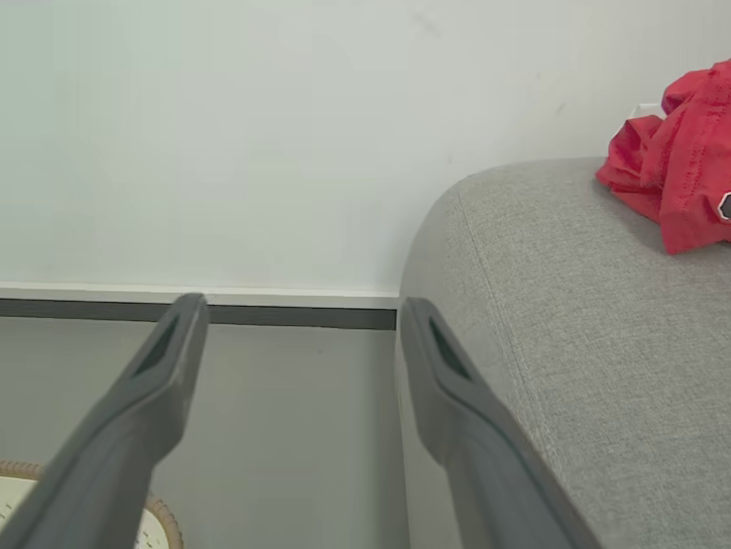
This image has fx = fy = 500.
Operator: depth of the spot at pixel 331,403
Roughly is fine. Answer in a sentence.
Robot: The depth of the spot at pixel 331,403 is 661 mm.
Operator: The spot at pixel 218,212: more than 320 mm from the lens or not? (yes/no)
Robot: Yes
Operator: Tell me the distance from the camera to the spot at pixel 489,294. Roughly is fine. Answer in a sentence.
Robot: Looking through the camera, the spot at pixel 489,294 is about 337 mm away.
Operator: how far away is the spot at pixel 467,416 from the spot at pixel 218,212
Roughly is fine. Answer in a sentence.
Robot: A string stretched from the spot at pixel 218,212 to the spot at pixel 467,416 would measure 631 mm.
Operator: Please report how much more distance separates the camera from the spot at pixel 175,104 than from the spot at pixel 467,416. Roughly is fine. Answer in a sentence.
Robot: The spot at pixel 175,104 is more remote from the camera than the spot at pixel 467,416 by 494 mm.
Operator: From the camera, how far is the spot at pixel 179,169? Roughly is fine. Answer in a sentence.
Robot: The spot at pixel 179,169 appears at a camera distance of 620 mm.
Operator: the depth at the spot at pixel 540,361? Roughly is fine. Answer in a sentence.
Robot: The spot at pixel 540,361 is at a depth of 276 mm.
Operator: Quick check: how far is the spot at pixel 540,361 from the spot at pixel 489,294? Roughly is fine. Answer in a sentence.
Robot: The distance of the spot at pixel 540,361 from the spot at pixel 489,294 is about 71 mm.
